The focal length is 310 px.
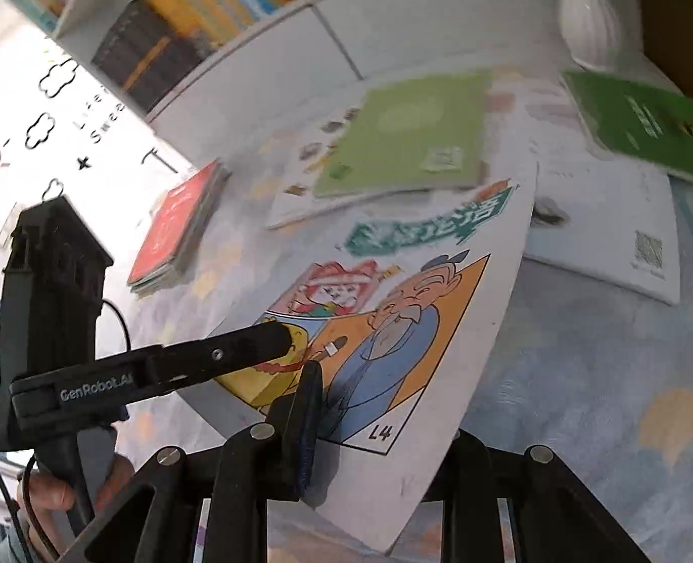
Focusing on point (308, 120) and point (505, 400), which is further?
point (308, 120)

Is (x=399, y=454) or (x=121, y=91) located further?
(x=121, y=91)

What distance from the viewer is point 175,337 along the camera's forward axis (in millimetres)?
354

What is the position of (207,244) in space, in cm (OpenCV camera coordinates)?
(-20.0, -5.4, 41.8)

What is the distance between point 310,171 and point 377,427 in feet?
1.074

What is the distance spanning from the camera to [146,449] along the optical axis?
290 millimetres

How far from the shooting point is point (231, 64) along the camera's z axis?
1.521 feet

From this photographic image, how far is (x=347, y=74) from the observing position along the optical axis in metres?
0.467

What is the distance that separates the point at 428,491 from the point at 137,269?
22.07 inches

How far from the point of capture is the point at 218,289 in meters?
0.348

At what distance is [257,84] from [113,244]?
1437mm

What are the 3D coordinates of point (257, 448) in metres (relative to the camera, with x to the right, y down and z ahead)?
(-0.023, 0.043, 0.071)

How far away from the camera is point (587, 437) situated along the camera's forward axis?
0.119 m

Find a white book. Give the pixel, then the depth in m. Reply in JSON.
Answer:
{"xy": [615, 233], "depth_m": 0.152}

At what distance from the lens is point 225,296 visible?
33.5 cm

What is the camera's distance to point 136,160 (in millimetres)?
1485

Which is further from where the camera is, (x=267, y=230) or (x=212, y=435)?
(x=267, y=230)

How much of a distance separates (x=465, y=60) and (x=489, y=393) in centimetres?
43.5
